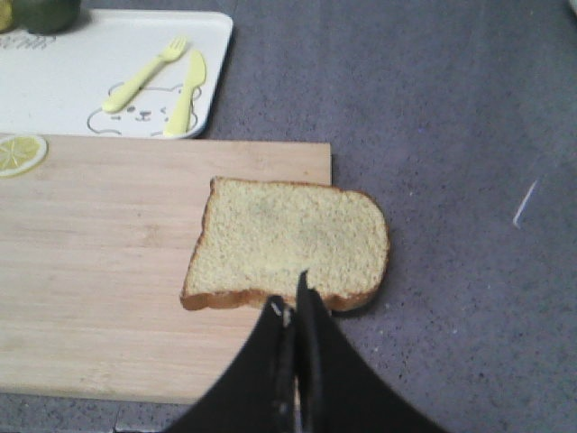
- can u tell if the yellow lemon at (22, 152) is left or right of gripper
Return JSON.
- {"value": "left"}
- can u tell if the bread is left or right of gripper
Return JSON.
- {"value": "left"}
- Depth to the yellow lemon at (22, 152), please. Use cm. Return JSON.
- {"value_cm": 41.4}
